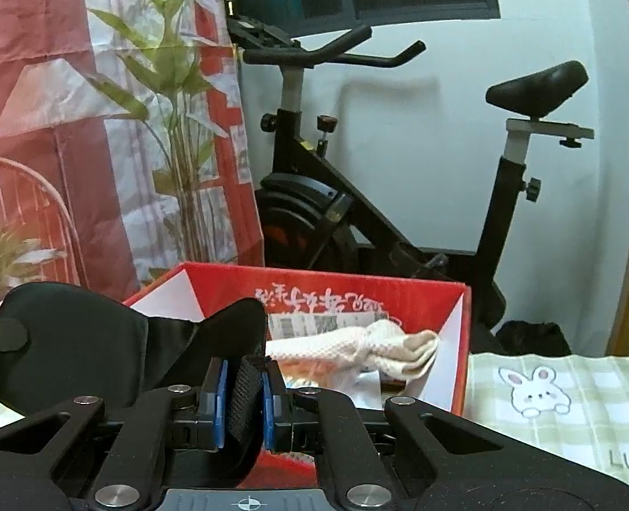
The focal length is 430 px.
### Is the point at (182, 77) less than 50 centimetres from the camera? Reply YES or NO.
NO

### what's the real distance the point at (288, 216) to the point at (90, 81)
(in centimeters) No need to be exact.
65

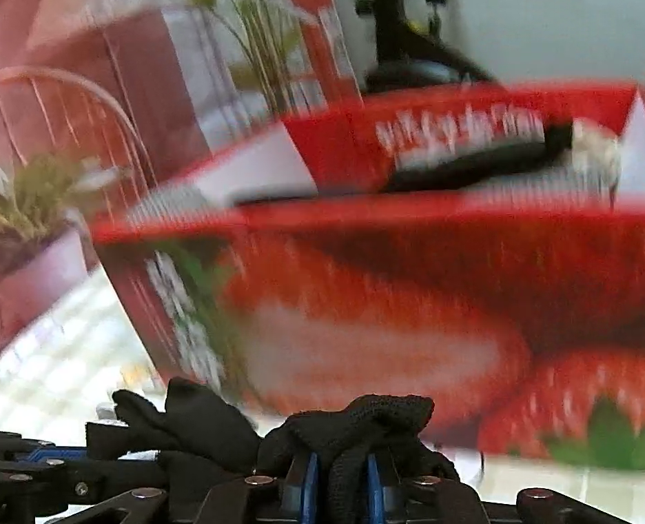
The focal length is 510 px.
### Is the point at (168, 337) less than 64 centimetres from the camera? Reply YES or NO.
YES

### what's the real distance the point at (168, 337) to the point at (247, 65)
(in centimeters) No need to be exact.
68

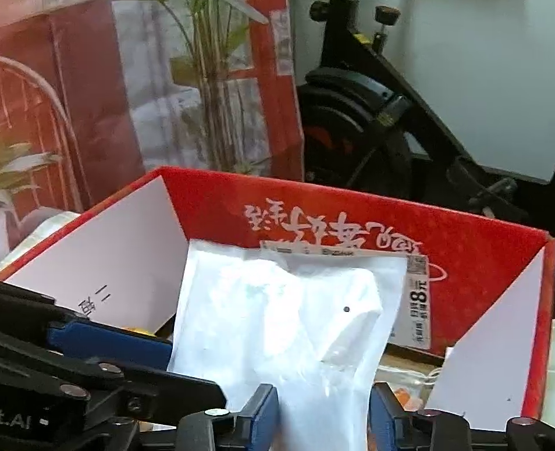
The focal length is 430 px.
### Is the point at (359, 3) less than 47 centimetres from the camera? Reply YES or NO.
NO

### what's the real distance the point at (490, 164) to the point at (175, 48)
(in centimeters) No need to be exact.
84

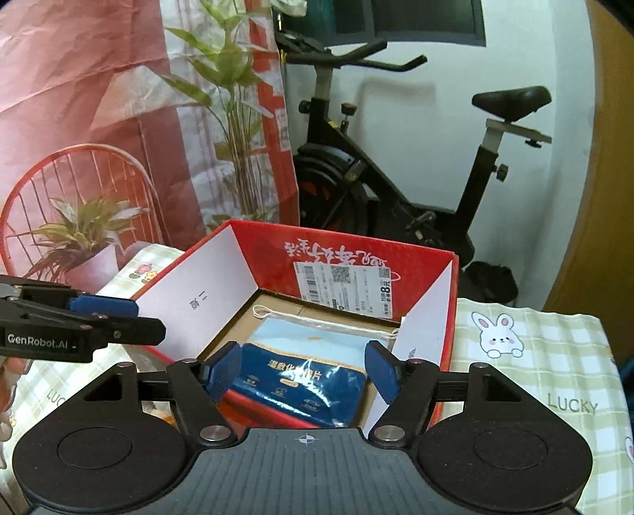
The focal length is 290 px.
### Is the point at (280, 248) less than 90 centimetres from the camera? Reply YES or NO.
YES

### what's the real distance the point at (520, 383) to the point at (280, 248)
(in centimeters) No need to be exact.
36

